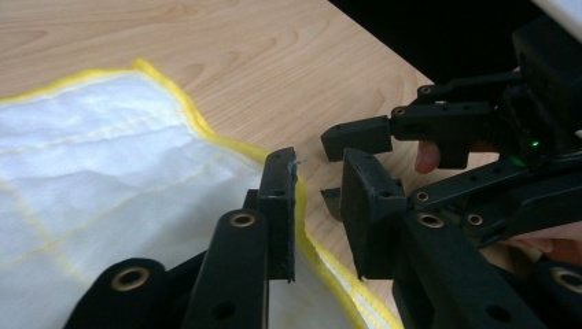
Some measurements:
Please determine how far apart the yellow hem at (206, 129) and pixel (39, 281) are. Reply in plain English. -> Estimated: 0.106 m.
I need the depth offset of pixel (201, 18) relative to pixel (170, 169), please. Reply in plain English. -> by 0.102 m
Estimate depth: the yellow hem at (206, 129). Reply in plain English. -> Roughly 0.177 m from the viewpoint.
Roughly how far is pixel (80, 233) from pixel (172, 96) in the actual scene? Reply in plain English. -> It comes to 0.090 m.
Okay, how far behind pixel (406, 252) does pixel (39, 281) sit? Reply in plain English. -> Roughly 0.027 m.
What's the depth to pixel (172, 96)? Reply in plain English. -> That's 0.170 m.
